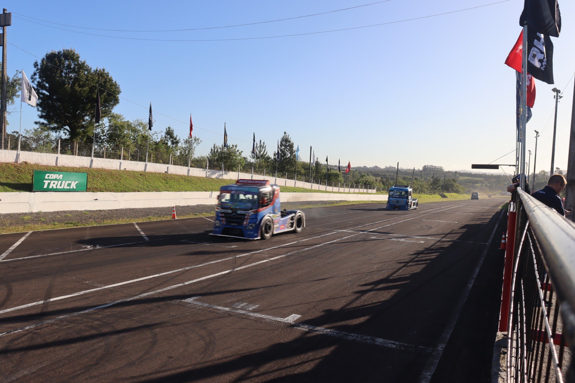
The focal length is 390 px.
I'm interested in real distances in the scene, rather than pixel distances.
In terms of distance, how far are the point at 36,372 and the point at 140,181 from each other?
107 feet

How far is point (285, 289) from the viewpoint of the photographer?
29.3 feet

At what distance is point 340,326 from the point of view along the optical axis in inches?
267

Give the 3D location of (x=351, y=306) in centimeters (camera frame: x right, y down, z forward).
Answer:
(128, 232, 782)

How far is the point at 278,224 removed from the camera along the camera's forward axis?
16.7 m

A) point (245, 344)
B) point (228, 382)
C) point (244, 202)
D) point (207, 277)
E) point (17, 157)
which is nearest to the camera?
point (228, 382)

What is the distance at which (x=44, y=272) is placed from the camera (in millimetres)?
9594

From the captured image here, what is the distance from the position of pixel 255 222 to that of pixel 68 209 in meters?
13.1

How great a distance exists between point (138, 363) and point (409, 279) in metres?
7.23

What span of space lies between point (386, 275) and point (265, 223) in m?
6.29

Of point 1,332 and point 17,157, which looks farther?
point 17,157

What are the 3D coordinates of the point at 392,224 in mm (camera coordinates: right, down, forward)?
(6533, 2043, 24188)

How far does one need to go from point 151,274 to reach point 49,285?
86.5 inches

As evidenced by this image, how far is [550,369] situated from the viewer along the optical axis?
1.88 meters

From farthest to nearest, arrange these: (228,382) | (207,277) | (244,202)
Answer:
(244,202) > (207,277) > (228,382)

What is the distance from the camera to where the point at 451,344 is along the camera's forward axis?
6.27 meters

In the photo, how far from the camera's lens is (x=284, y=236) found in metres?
17.2

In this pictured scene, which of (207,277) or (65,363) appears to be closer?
(65,363)

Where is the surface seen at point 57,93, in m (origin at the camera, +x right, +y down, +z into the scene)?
(-28.92, -12.32, 48.91)

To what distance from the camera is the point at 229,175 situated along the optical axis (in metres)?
49.3

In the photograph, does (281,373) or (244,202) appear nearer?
(281,373)

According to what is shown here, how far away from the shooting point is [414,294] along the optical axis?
29.1 feet

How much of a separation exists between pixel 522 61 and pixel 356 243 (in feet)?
27.7
